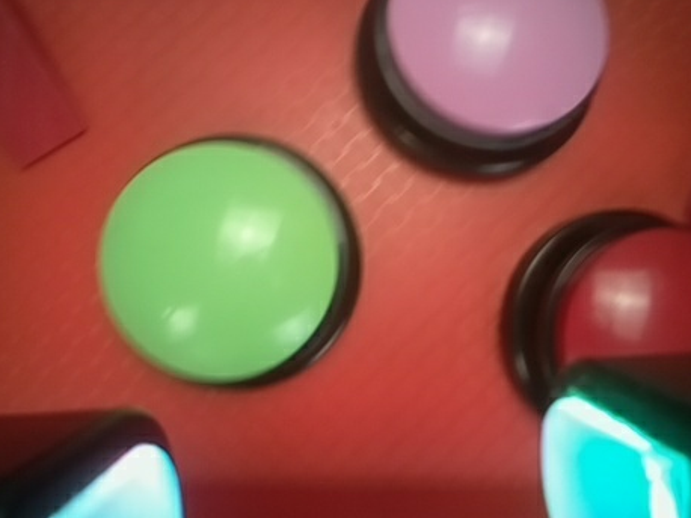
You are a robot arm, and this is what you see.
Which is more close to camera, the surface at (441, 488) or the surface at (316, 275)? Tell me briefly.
The surface at (316, 275), by the look of it.
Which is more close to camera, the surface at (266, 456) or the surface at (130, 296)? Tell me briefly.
The surface at (130, 296), by the look of it.
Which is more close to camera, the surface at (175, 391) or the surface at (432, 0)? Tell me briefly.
The surface at (432, 0), by the look of it.
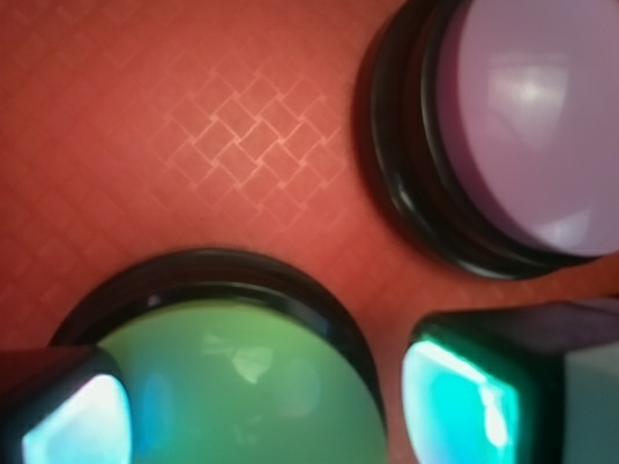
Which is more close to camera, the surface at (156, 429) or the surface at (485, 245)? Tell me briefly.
The surface at (156, 429), by the look of it.
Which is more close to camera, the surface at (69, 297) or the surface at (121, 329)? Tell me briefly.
The surface at (121, 329), by the look of it.
